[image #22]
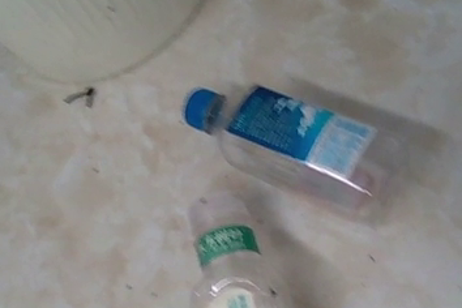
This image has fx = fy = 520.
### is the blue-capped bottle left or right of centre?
Right.

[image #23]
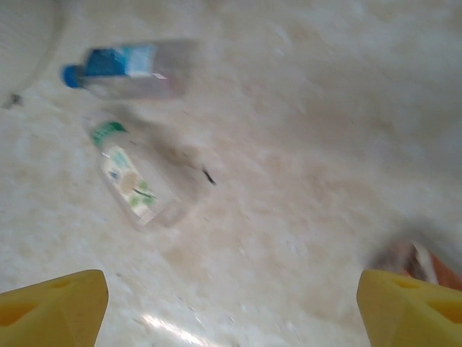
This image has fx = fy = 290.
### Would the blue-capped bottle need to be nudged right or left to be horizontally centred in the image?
Right.

